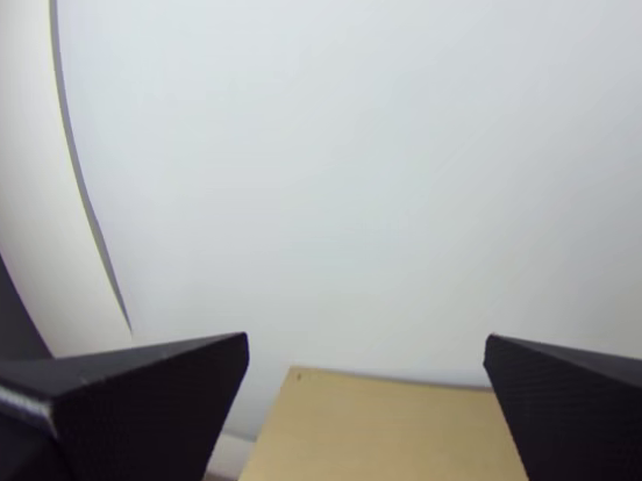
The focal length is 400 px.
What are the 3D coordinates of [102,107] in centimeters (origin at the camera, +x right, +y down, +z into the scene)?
(-38.8, -22.9, 60.3)

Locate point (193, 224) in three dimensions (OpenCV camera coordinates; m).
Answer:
(-0.212, -0.026, 0.646)

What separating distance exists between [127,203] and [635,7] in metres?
0.839

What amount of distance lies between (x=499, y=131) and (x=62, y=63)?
30.03 inches

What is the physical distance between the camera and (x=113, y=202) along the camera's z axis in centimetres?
68.2

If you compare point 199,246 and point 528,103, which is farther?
point 199,246

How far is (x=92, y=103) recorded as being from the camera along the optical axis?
0.607 m

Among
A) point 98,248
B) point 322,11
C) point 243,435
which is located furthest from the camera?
point 243,435

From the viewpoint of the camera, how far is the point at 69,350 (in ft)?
3.420

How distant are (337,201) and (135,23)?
17.16 inches

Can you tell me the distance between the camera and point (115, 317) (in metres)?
0.848

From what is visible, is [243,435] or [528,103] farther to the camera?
[243,435]

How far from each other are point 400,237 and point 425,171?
0.103m

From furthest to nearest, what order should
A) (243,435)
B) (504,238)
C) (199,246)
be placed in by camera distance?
(243,435)
(199,246)
(504,238)

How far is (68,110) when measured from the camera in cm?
63.2

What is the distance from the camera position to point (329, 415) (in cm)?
61.7

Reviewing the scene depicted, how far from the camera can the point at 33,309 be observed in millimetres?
1011

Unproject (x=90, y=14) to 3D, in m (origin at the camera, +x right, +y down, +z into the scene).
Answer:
(-0.420, -0.392, 0.539)

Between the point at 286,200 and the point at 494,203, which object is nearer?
the point at 494,203

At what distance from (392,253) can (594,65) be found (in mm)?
379

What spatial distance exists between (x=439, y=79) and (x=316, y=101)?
0.515 ft

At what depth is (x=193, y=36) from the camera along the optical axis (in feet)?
1.657

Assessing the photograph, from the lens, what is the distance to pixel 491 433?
1.794 feet
